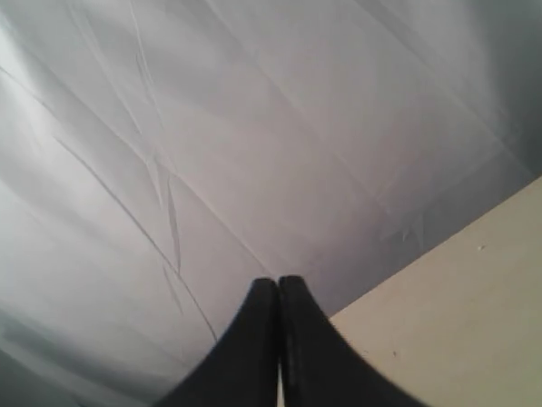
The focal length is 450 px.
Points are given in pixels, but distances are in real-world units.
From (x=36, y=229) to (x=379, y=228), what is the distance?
2.115 ft

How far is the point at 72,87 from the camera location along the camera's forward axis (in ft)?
2.505

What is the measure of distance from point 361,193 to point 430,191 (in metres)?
0.116

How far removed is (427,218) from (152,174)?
1.616 feet

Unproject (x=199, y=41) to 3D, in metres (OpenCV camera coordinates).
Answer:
(-0.115, -0.260, 0.715)

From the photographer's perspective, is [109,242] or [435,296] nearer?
[435,296]

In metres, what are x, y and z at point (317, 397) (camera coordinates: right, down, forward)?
(0.007, 0.028, 0.067)

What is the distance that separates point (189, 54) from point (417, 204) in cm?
46.0

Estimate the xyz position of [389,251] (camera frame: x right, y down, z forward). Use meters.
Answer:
(0.213, 0.086, 0.812)

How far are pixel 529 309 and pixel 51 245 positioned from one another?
31.76 inches

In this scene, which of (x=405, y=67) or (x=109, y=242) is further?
(x=109, y=242)

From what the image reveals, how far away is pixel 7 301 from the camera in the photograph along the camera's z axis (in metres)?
0.949

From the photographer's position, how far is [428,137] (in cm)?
73.5

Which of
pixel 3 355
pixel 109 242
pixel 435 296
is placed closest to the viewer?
pixel 435 296

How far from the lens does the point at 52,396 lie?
117.7 cm

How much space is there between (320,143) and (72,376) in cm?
83.0

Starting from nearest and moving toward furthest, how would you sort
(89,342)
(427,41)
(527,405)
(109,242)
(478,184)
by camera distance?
(527,405) < (427,41) < (478,184) < (109,242) < (89,342)

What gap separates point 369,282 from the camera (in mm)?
836

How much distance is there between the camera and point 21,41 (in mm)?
748

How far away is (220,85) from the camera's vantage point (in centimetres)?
73.6

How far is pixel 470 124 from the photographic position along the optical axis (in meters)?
0.722

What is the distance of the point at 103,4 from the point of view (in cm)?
71.3
